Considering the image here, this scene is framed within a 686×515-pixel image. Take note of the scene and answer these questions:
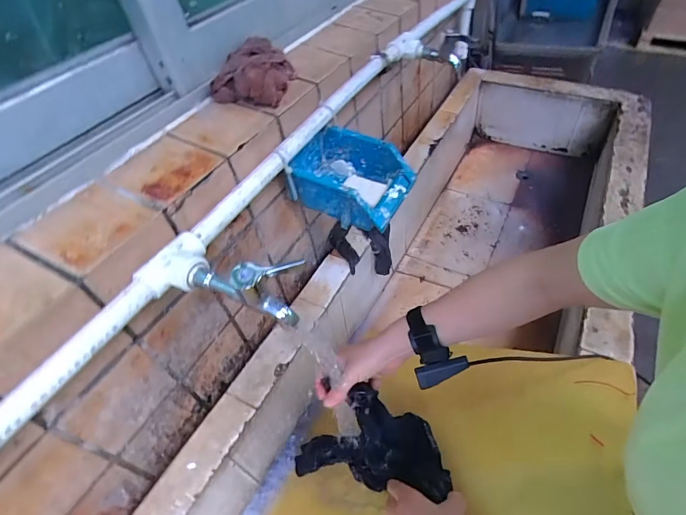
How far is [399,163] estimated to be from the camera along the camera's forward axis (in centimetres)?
59.9

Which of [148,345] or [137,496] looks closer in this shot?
[148,345]

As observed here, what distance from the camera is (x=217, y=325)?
1.825 feet

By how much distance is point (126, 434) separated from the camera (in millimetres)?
473

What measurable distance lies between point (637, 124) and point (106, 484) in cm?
124.1

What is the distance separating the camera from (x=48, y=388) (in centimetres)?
34.7

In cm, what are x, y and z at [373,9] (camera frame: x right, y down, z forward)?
(6.5, -51.1, 79.7)

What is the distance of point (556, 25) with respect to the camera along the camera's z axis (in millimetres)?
1290

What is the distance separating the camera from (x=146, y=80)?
0.52 m

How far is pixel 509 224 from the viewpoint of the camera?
1002 millimetres

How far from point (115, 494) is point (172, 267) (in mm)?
297

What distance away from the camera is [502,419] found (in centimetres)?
53.2

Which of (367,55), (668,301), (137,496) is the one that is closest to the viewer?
(668,301)

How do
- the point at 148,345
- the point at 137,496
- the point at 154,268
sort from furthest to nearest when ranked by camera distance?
the point at 137,496
the point at 148,345
the point at 154,268

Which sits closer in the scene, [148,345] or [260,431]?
[148,345]

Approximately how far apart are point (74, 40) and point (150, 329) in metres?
0.34

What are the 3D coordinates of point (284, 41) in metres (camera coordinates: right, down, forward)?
(-0.099, -0.376, 0.684)

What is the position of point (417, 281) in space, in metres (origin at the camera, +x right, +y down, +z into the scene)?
(0.178, 0.056, 0.907)

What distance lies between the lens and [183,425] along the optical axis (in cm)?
56.1

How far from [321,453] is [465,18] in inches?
44.60

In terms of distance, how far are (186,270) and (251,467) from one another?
34.5cm

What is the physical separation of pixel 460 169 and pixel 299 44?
0.66 meters

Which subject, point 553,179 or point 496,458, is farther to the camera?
point 553,179
